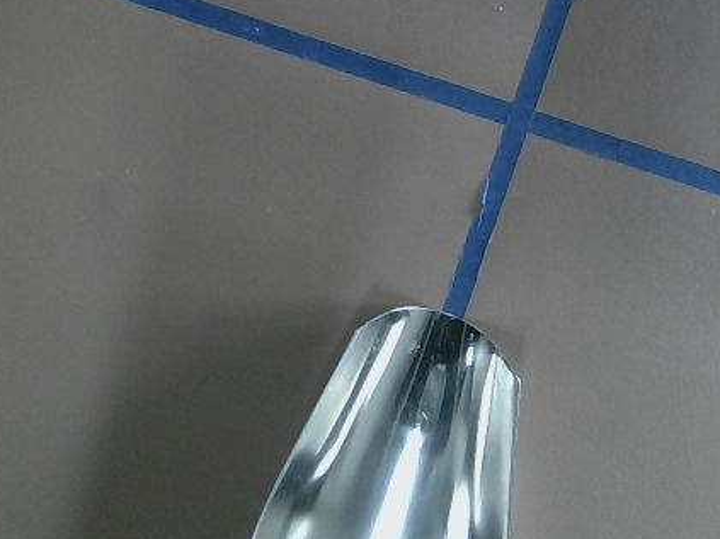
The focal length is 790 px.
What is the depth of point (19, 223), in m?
0.338
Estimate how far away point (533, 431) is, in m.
0.337
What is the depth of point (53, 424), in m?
0.338
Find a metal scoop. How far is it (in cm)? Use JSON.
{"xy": [385, 516], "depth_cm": 31.0}
